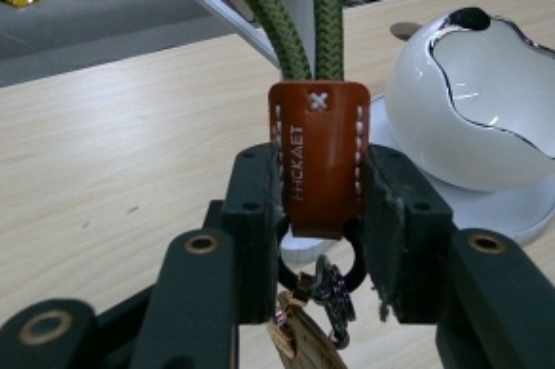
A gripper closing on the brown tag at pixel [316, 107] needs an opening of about 2.1cm.
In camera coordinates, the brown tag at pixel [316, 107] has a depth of 9.7cm.
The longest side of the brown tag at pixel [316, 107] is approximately 4.0cm.
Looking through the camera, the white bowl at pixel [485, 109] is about 33.4cm away.
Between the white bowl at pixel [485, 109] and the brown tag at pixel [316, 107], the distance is 28.5cm.
